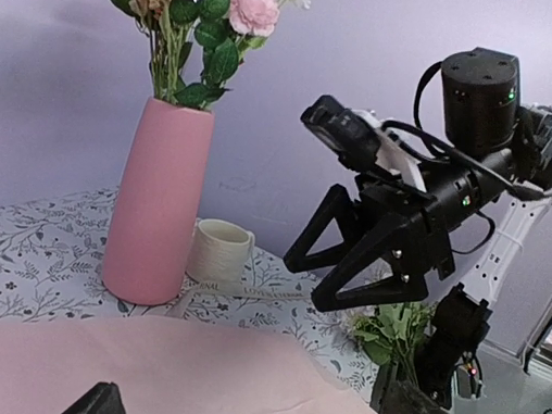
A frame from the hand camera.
1. Once the image is turned upside down by a half-turn rotation, is the vase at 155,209 on the left or right of the pink rose at 254,11?
right
2. Pushing the pink rose at 254,11 over toward the vase: right or left, camera view?
left
3. Taking the top-left corner as the origin, which would have the minimum y pixel coordinate, the leaf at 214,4 or the vase?
the leaf
4. If the gripper ignored the item closer to the image's top edge, which of the leaf or the vase would it pick?
the vase
